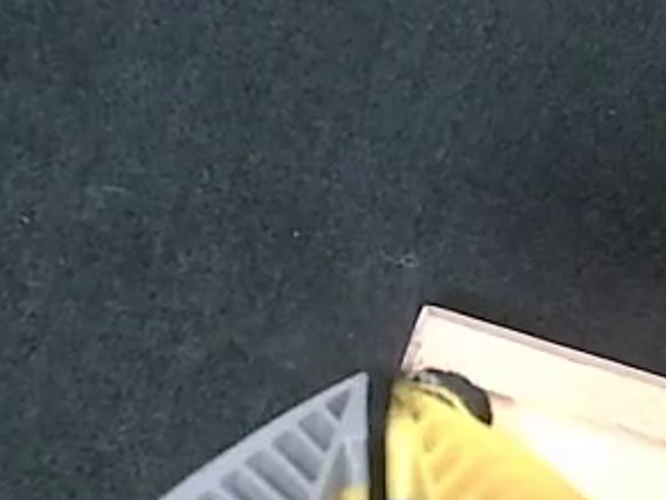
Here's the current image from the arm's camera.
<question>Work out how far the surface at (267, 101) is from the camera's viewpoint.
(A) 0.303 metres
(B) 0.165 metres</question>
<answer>(B) 0.165 metres</answer>
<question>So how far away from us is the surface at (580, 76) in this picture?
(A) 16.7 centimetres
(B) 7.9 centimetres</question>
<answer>(A) 16.7 centimetres</answer>
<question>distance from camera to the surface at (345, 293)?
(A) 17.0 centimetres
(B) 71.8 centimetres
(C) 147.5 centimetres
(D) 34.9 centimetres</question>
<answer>(A) 17.0 centimetres</answer>
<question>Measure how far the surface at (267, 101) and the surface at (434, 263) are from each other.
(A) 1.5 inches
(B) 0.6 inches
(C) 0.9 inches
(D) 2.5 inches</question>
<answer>(A) 1.5 inches</answer>
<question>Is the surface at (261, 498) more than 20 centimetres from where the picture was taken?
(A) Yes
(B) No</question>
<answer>(B) No</answer>
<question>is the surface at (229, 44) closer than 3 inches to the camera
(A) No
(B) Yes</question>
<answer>(A) No</answer>
